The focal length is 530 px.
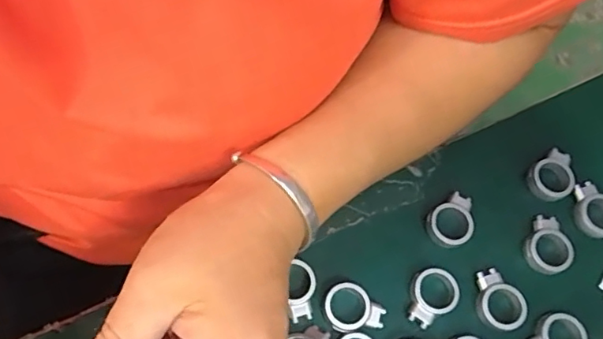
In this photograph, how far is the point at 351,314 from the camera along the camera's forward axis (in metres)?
0.29

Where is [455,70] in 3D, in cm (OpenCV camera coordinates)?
(7.4, -4.8, 26.0)

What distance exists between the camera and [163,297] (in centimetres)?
19.1

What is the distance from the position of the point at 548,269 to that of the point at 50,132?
0.911 feet

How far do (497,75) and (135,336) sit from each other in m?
0.21

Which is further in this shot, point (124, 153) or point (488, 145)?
point (488, 145)

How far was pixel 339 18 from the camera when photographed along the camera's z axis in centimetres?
21.2

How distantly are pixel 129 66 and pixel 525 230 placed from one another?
0.829 feet

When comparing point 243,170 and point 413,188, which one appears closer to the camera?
point 243,170

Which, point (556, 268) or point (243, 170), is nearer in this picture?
point (243, 170)

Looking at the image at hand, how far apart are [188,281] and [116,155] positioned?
77 mm

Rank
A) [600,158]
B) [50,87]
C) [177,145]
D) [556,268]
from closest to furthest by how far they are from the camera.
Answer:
[50,87]
[177,145]
[556,268]
[600,158]

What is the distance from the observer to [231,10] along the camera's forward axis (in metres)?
0.18

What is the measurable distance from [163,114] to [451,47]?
0.456 ft

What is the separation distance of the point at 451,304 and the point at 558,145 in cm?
13.2

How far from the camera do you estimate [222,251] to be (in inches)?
7.59

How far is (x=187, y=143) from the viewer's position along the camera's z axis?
0.23m

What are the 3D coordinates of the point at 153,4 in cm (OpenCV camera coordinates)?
(-5.1, -5.7, 18.3)

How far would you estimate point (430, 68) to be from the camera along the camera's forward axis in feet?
0.85

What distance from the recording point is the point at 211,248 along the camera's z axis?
19.3 cm

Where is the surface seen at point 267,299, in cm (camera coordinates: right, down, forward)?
(-1.2, 4.7, 19.2)

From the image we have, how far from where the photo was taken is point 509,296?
30.8 cm

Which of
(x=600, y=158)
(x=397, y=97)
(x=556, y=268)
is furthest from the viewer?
(x=600, y=158)
